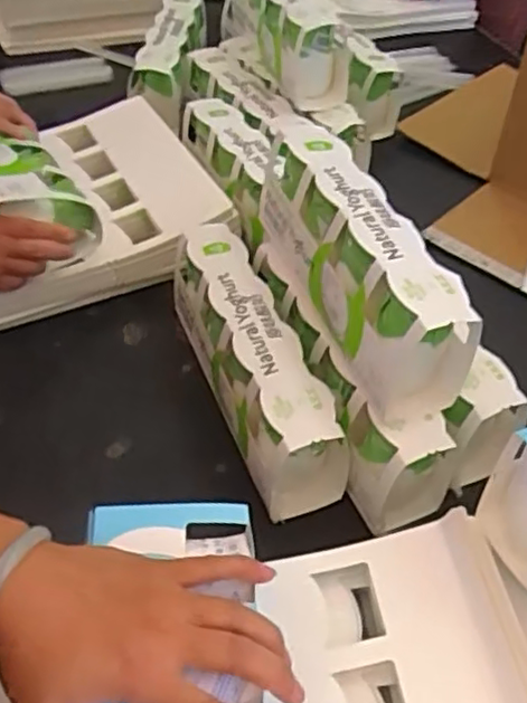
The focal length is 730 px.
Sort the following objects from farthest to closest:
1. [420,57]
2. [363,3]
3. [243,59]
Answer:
[363,3] > [420,57] > [243,59]

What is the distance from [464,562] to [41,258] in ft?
1.484

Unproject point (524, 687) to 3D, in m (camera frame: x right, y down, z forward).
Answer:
(0.151, 0.196, 0.416)

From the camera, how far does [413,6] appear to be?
1244mm

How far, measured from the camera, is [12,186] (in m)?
0.675

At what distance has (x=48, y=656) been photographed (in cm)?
36.5

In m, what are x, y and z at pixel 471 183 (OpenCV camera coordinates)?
(0.272, -0.220, 0.934)

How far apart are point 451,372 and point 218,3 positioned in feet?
3.307

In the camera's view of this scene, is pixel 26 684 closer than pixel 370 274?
Yes

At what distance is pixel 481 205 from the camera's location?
91.2cm

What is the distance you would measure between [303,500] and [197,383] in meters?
0.162

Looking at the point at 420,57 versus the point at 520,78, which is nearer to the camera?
the point at 520,78

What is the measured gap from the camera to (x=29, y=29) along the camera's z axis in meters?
1.098

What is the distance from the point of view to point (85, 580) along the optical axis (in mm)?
385

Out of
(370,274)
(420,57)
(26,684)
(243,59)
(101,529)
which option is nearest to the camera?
(26,684)

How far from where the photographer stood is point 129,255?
737 mm

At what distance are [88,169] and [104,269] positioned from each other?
175 mm

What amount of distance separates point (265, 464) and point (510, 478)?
20.2 cm

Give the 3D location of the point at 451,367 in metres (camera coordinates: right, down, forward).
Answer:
(0.141, 0.012, 0.537)

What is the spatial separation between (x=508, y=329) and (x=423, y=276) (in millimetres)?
339

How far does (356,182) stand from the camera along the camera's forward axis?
59.5 cm

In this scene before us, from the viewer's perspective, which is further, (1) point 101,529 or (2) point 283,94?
(2) point 283,94

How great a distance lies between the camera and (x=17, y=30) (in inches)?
43.44
